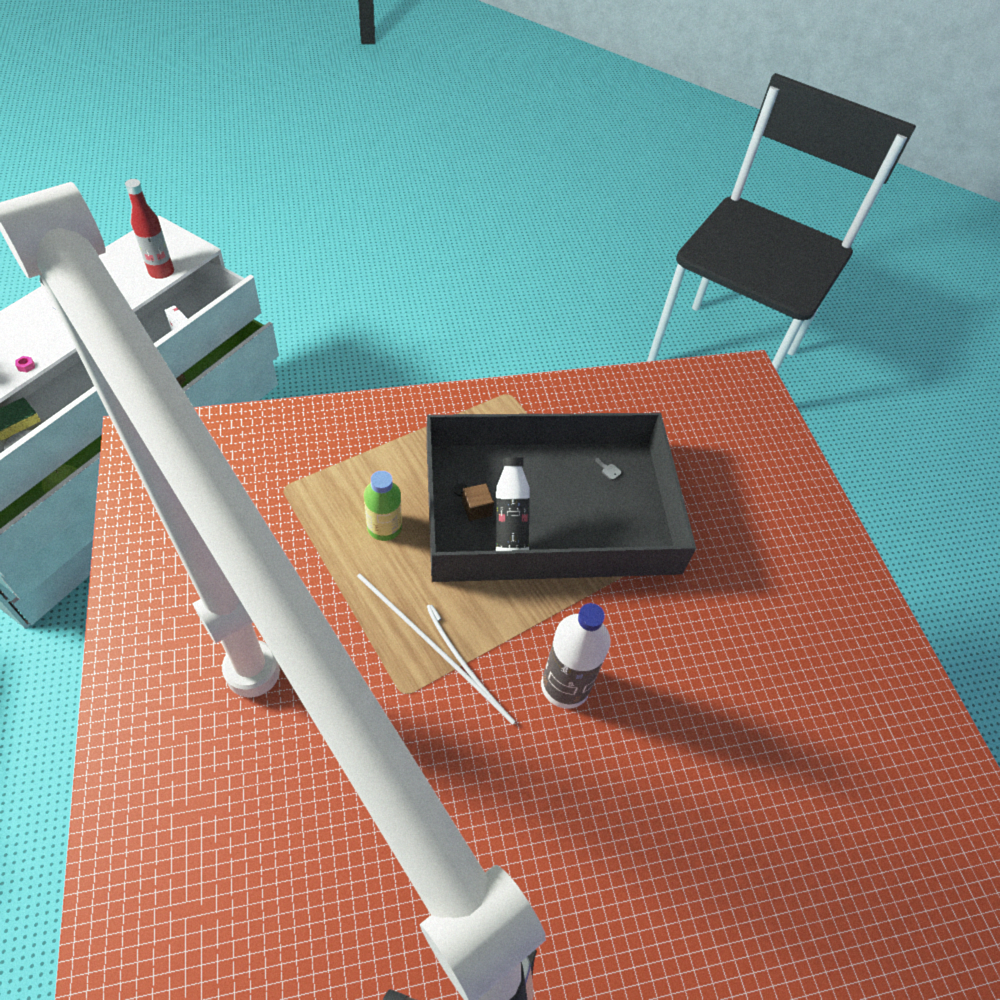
Depth-wise, of the key at (x=609, y=470) and the surface at (x=940, y=501), the nearer is the key at (x=609, y=470).
The surface at (x=61, y=428) sits 166 cm from the camera.
The distance of the key at (x=609, y=470) from the bottle at (x=383, y=507) is about 39 cm.
The z-distance from the camera to the cube at (x=477, y=502) is 121 cm.
From the look of it, the bottle at (x=383, y=507) is 114 cm from the camera.
The vector from the cube at (x=477, y=502) to the surface at (x=567, y=487) has a length of 16 cm.
